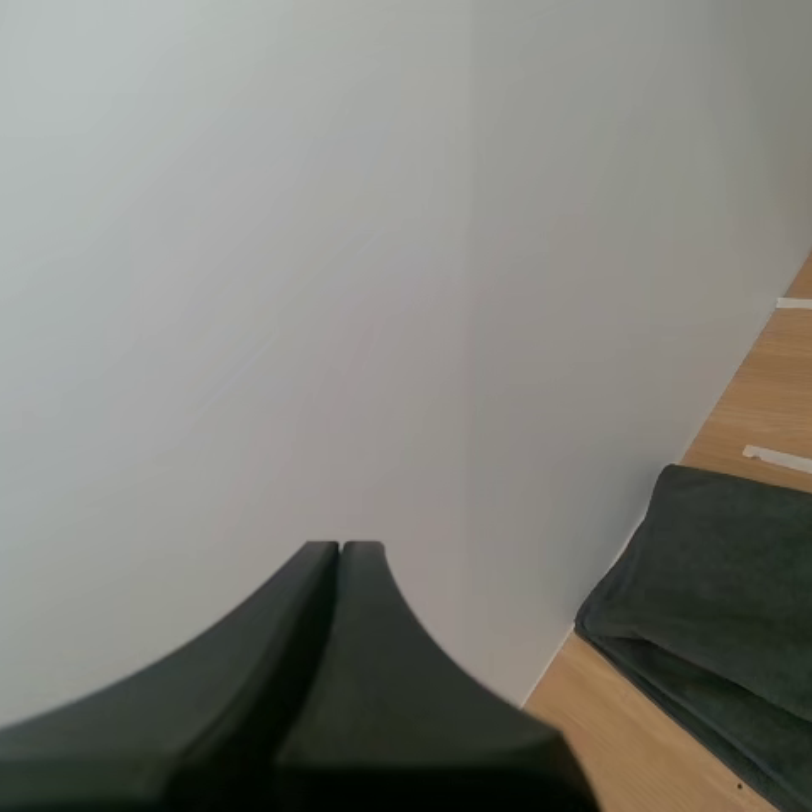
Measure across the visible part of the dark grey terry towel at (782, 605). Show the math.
True size: about 20.7 cm
Edge pixels: (745, 779), (806, 494)
Size in the image = sqrt((806 - 745)^2 + (779 - 494)^2) = 291 px
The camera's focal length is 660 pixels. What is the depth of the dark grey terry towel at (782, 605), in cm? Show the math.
Depth = focal length * true size / size in the image = 660 * 20.7 / 291 = 46.9 cm
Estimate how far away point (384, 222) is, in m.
0.479
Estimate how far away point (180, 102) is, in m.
0.412
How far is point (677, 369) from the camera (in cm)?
61.7
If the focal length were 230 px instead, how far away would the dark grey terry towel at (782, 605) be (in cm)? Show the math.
Depth = focal length * true size / size in the image = 230 * 20.7 / 291 = 16.4 cm
